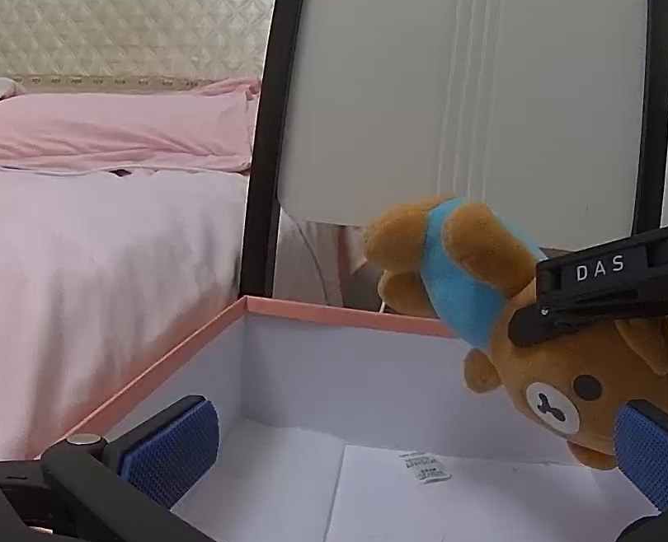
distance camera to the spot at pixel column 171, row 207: 52.5cm
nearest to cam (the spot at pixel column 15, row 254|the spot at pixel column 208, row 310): the spot at pixel column 15, row 254
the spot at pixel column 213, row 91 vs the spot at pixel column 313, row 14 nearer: the spot at pixel column 313, row 14
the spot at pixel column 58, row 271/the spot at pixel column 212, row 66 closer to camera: the spot at pixel column 58, row 271
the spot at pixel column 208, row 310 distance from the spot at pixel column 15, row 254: 15.5cm
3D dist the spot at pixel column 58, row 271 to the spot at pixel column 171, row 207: 22.3cm
